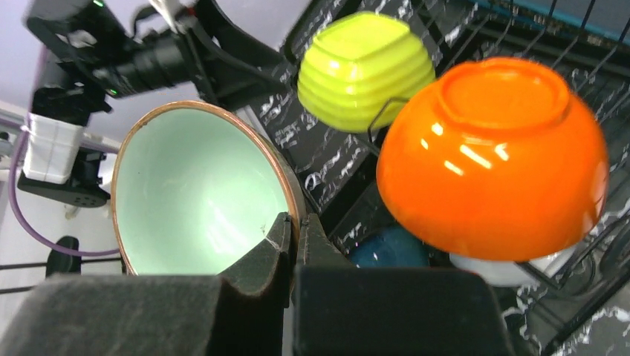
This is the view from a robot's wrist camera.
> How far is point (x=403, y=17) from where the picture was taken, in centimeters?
56.7 centimeters.
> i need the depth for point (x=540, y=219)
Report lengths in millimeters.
140 millimeters.
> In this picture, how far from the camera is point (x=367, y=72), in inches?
8.6 inches.
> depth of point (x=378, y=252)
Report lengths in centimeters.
33.5 centimeters.
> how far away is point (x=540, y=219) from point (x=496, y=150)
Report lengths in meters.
0.036 meters.
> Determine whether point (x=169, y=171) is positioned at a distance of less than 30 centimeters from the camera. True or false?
True.
